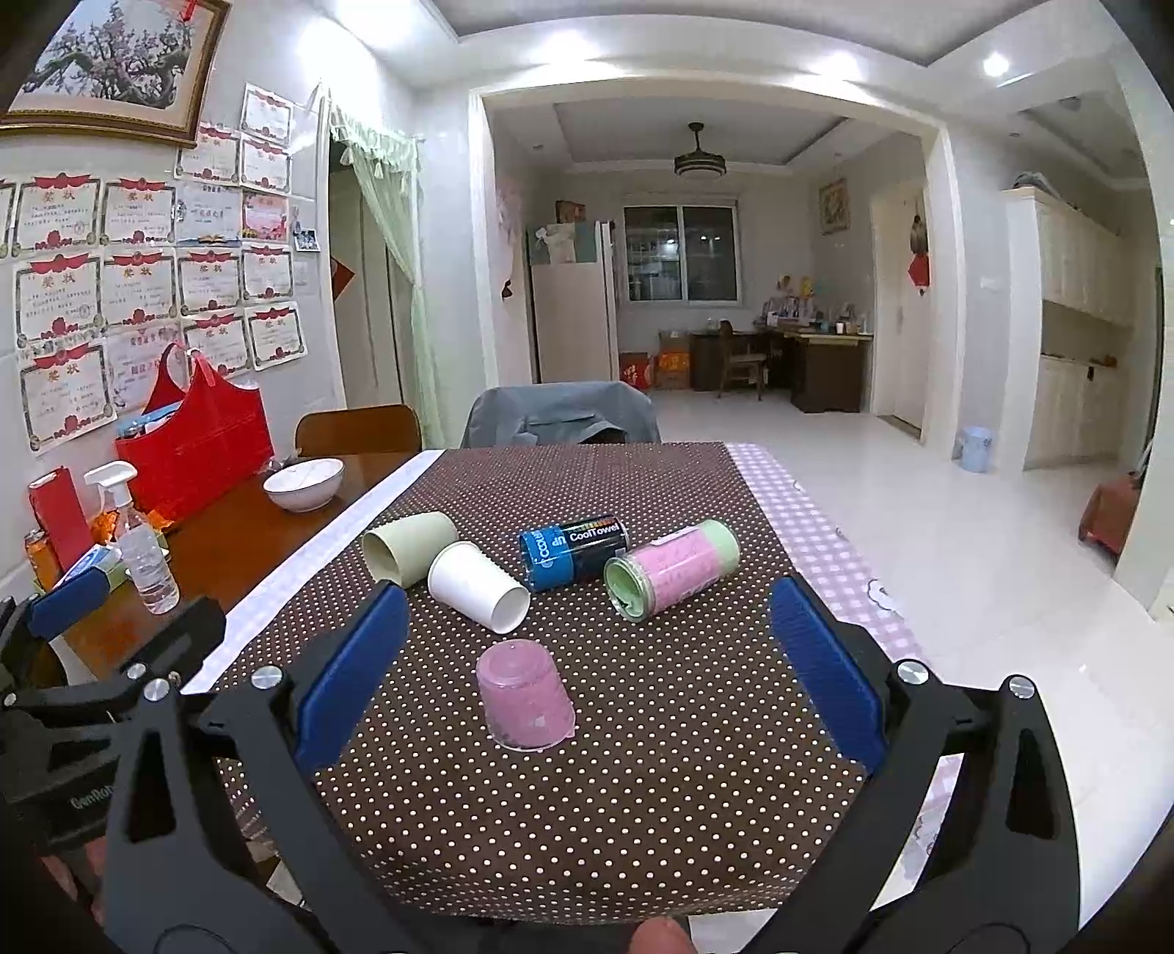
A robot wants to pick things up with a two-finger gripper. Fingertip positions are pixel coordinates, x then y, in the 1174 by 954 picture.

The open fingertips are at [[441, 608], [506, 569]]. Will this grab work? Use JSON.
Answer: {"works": true}

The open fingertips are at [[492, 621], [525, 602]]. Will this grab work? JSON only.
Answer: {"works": false, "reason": "too_narrow"}

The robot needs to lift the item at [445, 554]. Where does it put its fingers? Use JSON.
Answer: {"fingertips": [[445, 613], [519, 578]]}

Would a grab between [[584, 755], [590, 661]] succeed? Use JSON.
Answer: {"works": false, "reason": "misses"}

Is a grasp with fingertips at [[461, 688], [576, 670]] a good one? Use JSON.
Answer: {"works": true}

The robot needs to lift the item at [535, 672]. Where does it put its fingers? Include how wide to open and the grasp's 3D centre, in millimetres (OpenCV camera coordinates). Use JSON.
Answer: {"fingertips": [[470, 704], [577, 684]], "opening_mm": 79, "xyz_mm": [-47, 172, 290]}

